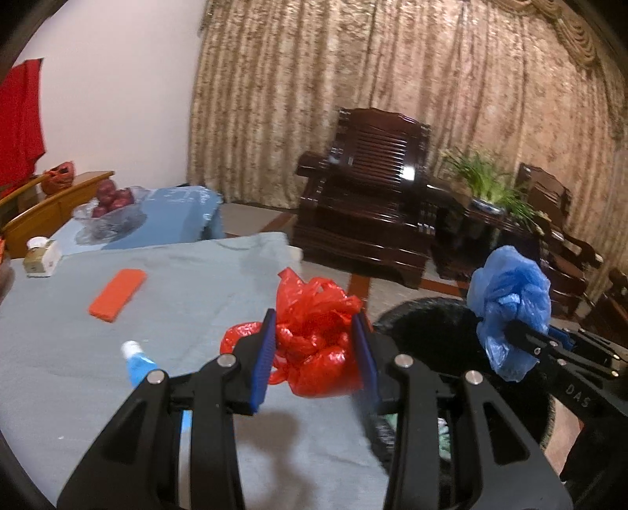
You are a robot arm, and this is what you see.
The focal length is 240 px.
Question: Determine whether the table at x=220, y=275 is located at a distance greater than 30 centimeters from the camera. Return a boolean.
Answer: true

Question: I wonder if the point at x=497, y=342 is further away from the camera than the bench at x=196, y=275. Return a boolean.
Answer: false

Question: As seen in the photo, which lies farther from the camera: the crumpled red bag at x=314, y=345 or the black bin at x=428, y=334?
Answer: As for the crumpled red bag at x=314, y=345 and the black bin at x=428, y=334, the farther away is the black bin.

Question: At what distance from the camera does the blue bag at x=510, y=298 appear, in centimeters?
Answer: The blue bag at x=510, y=298 appears at a camera distance of 13.8 centimeters.

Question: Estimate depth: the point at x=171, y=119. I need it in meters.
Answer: Looking through the camera, the point at x=171, y=119 is about 1.752 meters away.

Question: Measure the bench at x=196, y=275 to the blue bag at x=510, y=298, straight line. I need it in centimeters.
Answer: A straight line from the bench at x=196, y=275 to the blue bag at x=510, y=298 would be 45.1 centimeters long.

